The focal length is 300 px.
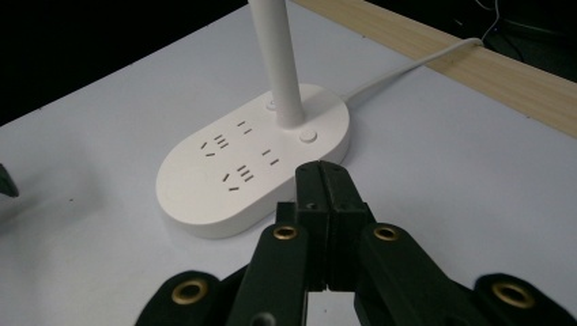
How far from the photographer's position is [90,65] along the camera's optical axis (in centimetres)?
44.2

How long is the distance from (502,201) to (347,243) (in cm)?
20.3

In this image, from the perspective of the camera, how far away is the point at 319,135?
9.84 inches

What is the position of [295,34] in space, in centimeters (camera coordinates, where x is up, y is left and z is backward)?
(17.6, -1.1, -40.4)

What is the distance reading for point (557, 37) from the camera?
1193mm

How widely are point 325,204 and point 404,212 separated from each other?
0.17 metres

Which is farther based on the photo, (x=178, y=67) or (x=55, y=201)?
(x=178, y=67)

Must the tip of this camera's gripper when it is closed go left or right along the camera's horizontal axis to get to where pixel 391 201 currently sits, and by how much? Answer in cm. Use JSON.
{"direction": "right", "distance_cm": 7.4}

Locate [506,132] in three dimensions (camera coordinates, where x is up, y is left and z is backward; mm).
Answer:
(27, -192, -258)

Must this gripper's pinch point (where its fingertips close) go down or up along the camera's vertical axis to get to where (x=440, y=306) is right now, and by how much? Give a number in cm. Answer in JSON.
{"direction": "down", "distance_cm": 1.8}

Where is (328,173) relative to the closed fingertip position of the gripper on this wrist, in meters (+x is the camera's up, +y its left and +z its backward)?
(0.003, -0.006, 0.005)

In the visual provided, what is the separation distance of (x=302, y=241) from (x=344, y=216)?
0.052 ft

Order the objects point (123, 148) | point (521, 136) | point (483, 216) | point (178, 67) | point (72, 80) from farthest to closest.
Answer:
point (72, 80) > point (178, 67) > point (123, 148) > point (521, 136) > point (483, 216)

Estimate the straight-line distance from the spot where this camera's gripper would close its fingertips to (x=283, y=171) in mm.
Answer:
122

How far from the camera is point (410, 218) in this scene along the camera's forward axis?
22.6 cm

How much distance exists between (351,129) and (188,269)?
19.0cm

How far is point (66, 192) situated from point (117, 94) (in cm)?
14.8

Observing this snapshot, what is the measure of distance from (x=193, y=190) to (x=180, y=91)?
18.2cm

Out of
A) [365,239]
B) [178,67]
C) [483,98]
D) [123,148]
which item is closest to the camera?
[365,239]

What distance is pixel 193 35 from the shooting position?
0.45m

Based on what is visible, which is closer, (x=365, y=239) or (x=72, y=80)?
(x=365, y=239)

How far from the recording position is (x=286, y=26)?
0.19m

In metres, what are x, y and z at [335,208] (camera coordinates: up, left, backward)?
(-0.012, -0.013, -0.080)

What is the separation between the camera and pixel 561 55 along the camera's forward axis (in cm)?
120.2

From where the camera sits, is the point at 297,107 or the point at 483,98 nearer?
the point at 297,107

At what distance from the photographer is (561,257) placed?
194mm

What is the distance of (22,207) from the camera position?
295 mm
